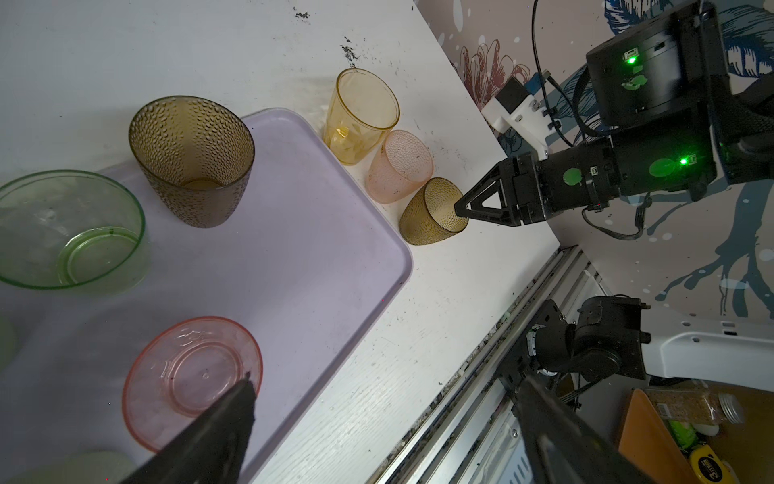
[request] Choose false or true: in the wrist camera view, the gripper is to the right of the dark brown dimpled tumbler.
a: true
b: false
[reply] a
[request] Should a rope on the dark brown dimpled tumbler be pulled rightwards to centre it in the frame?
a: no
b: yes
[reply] b
